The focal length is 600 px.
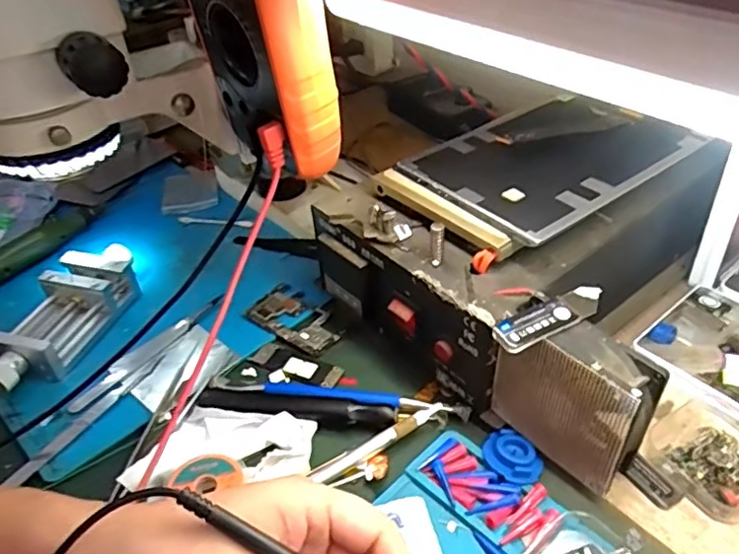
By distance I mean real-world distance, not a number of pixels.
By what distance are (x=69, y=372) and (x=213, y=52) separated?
23.8cm

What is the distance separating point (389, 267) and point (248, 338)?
129mm

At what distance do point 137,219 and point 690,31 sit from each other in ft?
1.612

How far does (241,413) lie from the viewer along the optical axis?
0.375m

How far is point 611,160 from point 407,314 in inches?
6.84

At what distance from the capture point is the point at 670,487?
1.071ft

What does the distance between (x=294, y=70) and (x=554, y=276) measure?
18.2cm

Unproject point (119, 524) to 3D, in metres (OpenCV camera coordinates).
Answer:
(-0.102, 0.102, 0.251)

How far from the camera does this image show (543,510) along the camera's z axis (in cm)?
31.4

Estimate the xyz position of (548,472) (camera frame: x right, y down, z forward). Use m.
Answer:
(0.102, 0.111, 0.339)

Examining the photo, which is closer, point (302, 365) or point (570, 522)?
point (570, 522)

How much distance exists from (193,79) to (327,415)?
0.252 meters

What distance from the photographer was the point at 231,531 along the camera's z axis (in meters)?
0.247

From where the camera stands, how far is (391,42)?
2.357ft

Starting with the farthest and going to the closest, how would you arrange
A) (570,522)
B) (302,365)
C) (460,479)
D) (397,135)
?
(397,135)
(302,365)
(460,479)
(570,522)

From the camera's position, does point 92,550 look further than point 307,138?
No

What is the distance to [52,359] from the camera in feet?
1.350

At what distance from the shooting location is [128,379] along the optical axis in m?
0.417

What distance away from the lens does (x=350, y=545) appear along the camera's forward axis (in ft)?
0.879

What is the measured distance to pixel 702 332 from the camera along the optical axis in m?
0.413

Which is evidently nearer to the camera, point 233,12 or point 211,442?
point 233,12

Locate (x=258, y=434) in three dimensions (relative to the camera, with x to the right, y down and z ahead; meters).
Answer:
(-0.067, 0.095, 0.367)

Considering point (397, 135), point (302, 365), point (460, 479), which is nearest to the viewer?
point (460, 479)
